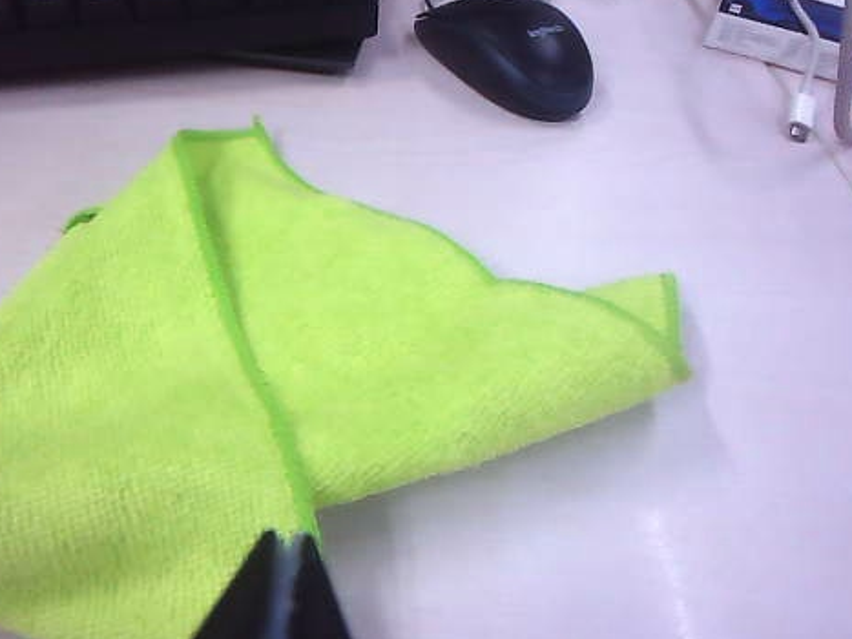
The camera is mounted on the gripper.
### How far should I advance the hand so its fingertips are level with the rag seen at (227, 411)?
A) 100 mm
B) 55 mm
A)

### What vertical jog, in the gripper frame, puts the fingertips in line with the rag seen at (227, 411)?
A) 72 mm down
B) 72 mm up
A)

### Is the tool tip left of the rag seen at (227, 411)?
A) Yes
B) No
B)

